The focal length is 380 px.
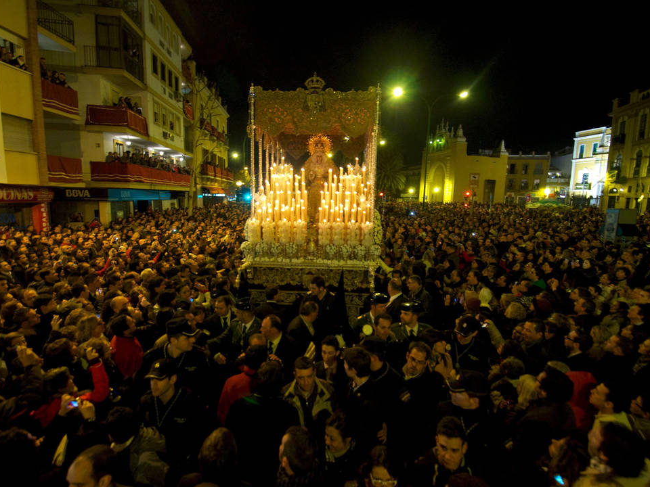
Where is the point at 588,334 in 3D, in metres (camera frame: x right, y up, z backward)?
(3.23, -1.12, -4.59)

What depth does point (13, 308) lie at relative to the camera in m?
4.74

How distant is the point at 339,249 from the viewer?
901 centimetres

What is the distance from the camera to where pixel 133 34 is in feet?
71.3

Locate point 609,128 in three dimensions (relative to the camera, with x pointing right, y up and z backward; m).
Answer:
(36.04, 14.55, -47.41)

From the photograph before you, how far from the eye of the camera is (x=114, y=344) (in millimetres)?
4268

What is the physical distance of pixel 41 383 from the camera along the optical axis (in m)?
3.00

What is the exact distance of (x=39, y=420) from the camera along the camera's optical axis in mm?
2911

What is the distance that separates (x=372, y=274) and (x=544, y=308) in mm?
3782

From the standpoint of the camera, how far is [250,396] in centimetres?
296

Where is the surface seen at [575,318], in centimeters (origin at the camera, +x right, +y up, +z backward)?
(345, -103, -514)

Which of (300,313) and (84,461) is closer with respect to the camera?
(84,461)

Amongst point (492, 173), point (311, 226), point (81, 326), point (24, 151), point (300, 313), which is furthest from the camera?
point (492, 173)

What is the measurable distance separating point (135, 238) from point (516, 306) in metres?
11.2

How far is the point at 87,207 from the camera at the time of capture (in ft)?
65.0

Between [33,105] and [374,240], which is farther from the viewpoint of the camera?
[33,105]

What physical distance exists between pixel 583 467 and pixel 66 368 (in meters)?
3.82

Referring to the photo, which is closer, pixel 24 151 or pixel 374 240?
pixel 374 240

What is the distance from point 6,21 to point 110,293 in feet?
50.4

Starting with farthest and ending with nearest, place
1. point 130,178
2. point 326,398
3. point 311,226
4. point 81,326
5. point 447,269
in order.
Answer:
point 130,178, point 311,226, point 447,269, point 81,326, point 326,398

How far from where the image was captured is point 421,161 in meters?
67.5

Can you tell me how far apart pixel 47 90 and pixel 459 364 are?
1914cm

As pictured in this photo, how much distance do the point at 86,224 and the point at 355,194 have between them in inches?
536
